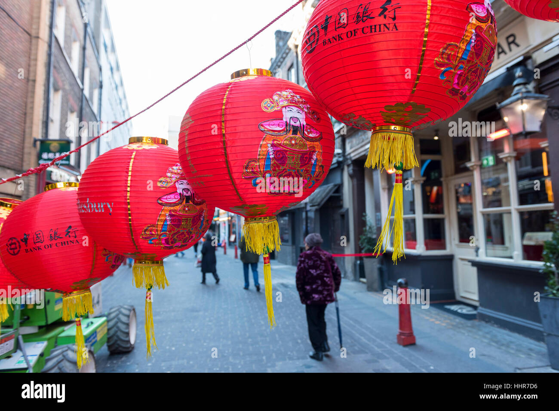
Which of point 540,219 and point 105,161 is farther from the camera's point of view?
point 540,219

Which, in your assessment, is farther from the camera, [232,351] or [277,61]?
[277,61]

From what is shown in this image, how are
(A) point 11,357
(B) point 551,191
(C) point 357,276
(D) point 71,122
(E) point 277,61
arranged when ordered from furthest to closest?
(E) point 277,61 > (D) point 71,122 > (C) point 357,276 > (B) point 551,191 > (A) point 11,357

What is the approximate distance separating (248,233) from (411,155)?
2.55 feet

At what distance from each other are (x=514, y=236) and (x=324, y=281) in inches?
135

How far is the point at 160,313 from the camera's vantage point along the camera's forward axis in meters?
7.81

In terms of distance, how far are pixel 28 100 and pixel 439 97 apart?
1112 cm

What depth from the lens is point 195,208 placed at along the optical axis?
170 cm

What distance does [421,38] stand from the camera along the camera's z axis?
44.5 inches

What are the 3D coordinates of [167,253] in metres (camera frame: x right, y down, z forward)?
(-0.59, 0.25, 1.73)

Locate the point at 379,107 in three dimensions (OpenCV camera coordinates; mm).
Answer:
(380, -373, 1249)

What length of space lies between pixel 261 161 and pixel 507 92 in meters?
6.15

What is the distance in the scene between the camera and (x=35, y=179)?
9.02 m

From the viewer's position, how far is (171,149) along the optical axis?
1.80 m

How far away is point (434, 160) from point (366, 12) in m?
7.95

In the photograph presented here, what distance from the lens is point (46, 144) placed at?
887 centimetres

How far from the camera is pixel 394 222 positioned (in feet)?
4.46

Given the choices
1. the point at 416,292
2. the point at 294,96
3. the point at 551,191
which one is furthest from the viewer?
the point at 416,292

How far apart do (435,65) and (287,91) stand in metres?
0.58

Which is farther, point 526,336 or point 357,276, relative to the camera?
point 357,276

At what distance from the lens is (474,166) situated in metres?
6.52
